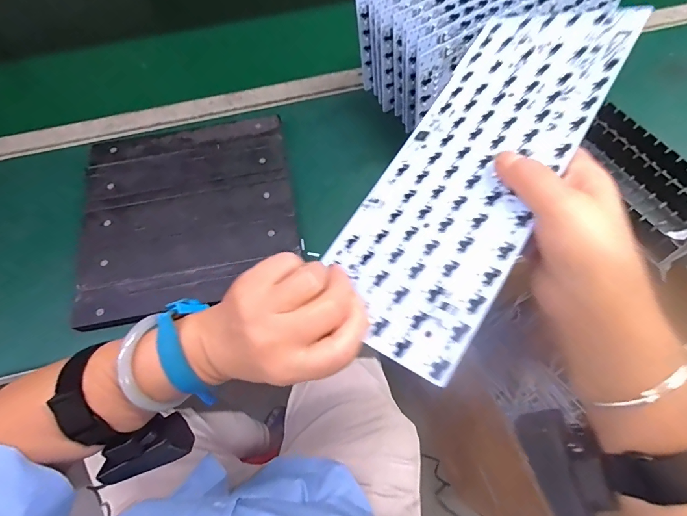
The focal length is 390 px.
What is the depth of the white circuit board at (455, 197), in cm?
27.6
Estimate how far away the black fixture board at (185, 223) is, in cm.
46.2
